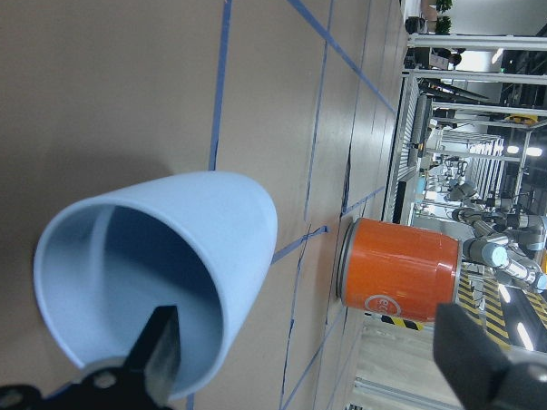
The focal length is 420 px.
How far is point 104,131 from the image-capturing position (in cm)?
18.2

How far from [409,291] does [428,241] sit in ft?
0.320

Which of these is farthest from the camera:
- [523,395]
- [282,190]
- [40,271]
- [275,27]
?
[282,190]

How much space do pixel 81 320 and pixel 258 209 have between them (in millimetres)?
90

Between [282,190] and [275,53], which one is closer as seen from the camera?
[275,53]

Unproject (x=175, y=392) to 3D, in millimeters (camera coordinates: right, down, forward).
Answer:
(-36, 68, 153)

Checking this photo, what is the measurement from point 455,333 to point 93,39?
0.556 ft

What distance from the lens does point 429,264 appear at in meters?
0.719

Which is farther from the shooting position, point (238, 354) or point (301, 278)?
point (301, 278)

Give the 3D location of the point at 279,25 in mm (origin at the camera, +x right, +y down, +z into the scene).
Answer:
(5, -148, 348)

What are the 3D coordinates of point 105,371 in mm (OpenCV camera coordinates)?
(-39, 39, 97)

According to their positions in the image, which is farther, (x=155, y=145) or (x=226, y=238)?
(x=155, y=145)

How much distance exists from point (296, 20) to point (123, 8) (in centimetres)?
23.4

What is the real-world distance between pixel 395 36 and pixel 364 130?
1.188 ft

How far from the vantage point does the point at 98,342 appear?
0.592ft

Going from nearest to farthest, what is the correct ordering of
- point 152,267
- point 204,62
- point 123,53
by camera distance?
point 123,53 → point 152,267 → point 204,62

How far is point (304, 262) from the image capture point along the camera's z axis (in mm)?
536

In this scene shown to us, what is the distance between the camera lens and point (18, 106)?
141 millimetres

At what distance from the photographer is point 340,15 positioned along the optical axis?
52.3 cm

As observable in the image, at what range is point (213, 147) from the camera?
0.900ft

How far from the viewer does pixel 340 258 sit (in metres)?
0.770

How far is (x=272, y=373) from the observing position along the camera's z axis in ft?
1.573

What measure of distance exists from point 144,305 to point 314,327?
49.3 centimetres
